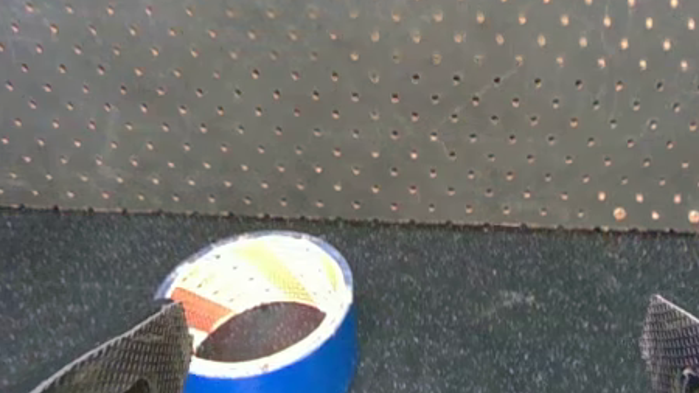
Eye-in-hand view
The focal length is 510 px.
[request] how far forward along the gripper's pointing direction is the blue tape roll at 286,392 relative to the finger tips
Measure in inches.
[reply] 2.6
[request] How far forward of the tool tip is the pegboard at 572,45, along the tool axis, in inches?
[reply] 9.3
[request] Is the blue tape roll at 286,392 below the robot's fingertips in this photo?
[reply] yes
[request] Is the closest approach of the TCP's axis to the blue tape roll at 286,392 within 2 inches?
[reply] no
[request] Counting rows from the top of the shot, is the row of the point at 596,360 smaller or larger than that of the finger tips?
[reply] larger
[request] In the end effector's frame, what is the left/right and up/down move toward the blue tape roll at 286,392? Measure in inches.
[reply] 2.2 left / 4.7 down
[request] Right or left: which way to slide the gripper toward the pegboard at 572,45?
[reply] right
